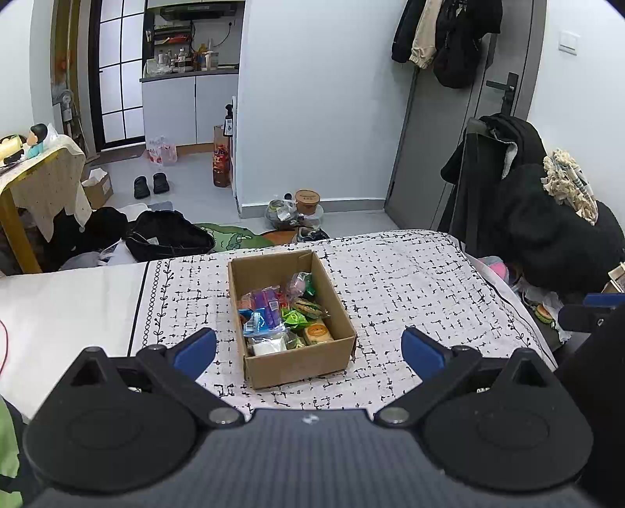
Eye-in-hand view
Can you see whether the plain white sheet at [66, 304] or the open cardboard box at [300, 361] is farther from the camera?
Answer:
The plain white sheet.
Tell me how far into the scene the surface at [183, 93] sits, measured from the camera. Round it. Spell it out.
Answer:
Two hundred centimetres.
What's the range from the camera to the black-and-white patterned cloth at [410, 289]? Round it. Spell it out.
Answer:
Fifty-nine centimetres.
